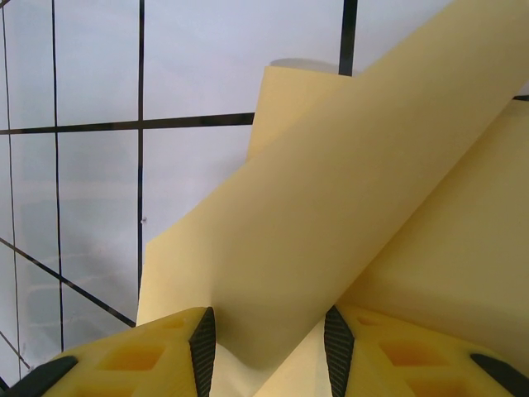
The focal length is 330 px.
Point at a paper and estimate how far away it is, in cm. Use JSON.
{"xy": [269, 251], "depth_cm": 9.2}
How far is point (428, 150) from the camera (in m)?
0.07
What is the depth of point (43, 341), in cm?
25.3
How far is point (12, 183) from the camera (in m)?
0.28
